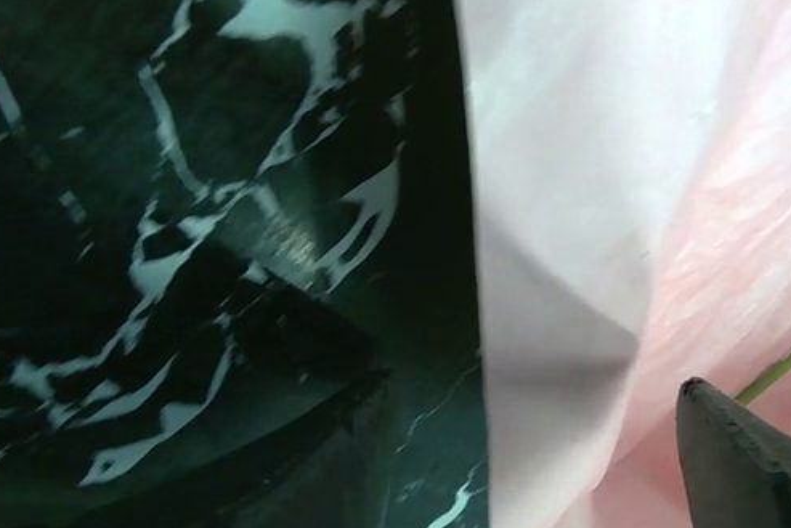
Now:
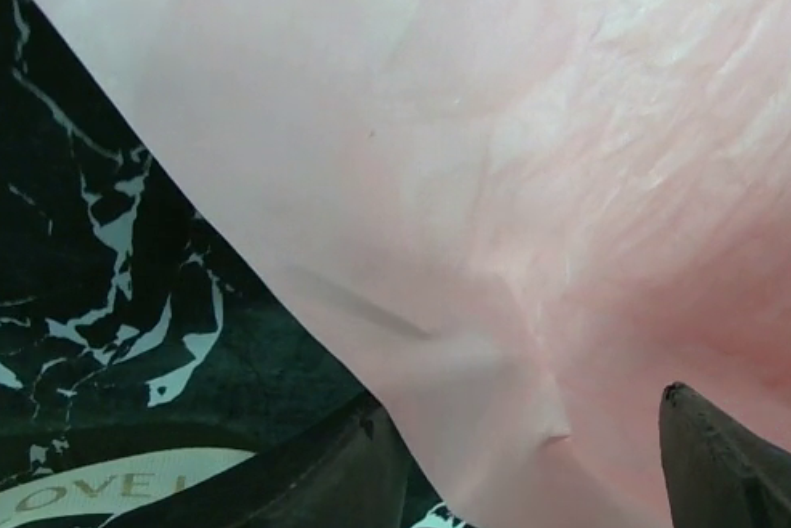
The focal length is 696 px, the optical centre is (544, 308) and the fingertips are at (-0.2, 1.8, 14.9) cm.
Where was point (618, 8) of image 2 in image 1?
[728, 165]
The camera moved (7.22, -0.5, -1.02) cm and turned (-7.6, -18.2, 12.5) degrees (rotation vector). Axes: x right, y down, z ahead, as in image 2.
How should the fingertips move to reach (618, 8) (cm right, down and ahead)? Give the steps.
In image 1: (728, 165)
Lens distortion: small
Corrected for the turn = (728, 165) rotated by (7.6, 18.2, -12.5) degrees = (953, -35)
Shift in x = 953 − 618 = 335 px
Pixels from centre = 953 − 544 = 409 px
Depth = (focal length × move right − pixels from centre × move ahead) ÷ shift = (696 × 7.22 − 409 × (-1.02)) ÷ 335 = (5025.12 − (-417.18)) ÷ 335 = 5442.3 ÷ 335 = 16.2 cm
Right of the camera = (x − centre x) × depth ÷ focal length = (618 − 544) × 16.2 ÷ 696 = 1.7 cm
Down from the camera = (y − centre y) × depth ÷ focal length = (8 − 308) × 16.2 ÷ 696 = -7.0 cm
Offset = (right, down, depth) − fingertips = (1.7, -7.0, 16.2) − (-0.2, 1.8, 14.9) = (1.9, -8.8, 1.3) cm
Would the fingertips close on that exact spot? no
